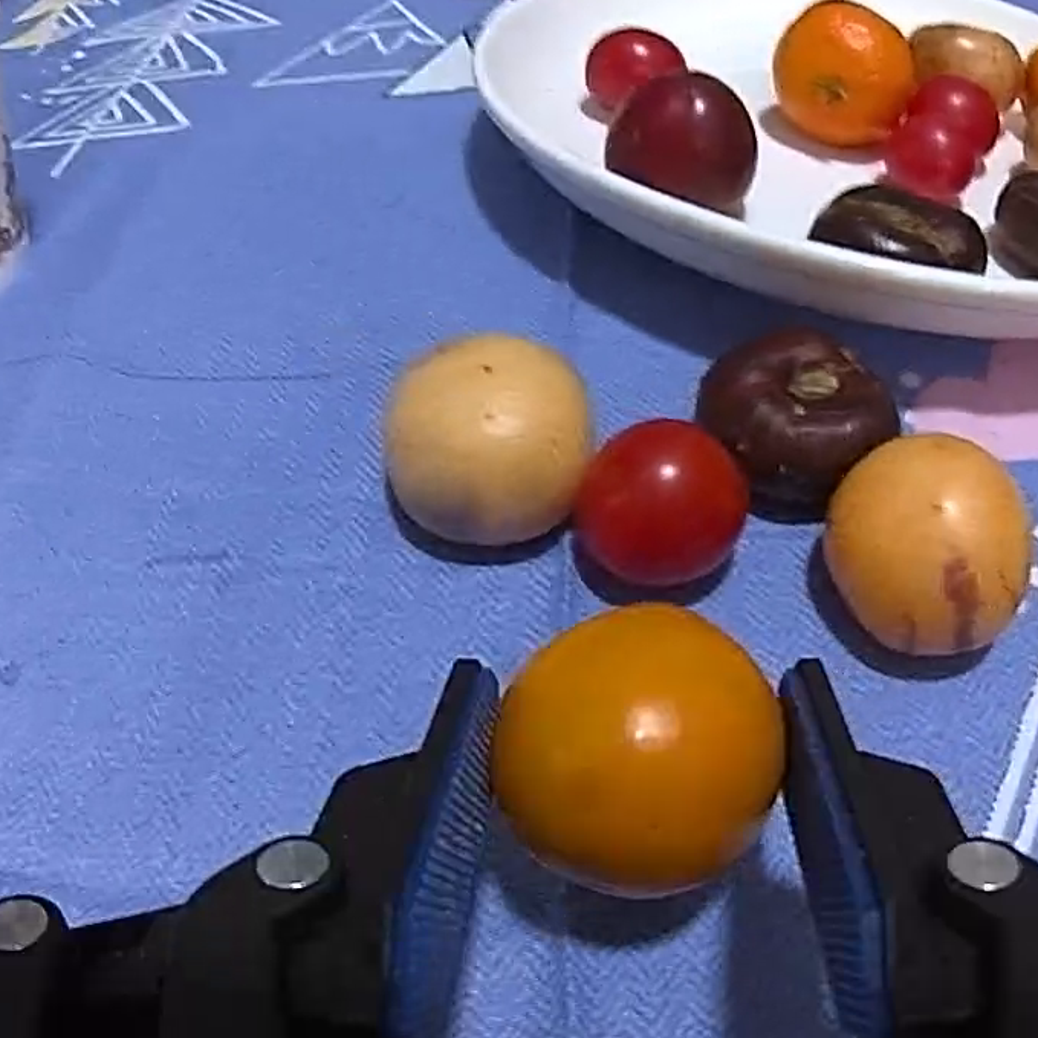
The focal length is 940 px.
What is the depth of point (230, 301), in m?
0.23
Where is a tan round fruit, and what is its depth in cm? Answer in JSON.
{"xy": [485, 437], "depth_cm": 16.6}
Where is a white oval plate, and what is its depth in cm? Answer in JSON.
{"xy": [589, 170], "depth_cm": 20.8}
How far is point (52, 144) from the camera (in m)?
0.30
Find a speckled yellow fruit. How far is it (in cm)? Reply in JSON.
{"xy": [928, 541], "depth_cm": 15.4}
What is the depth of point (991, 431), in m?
0.21
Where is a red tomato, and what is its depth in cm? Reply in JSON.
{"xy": [661, 503], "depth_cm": 16.1}
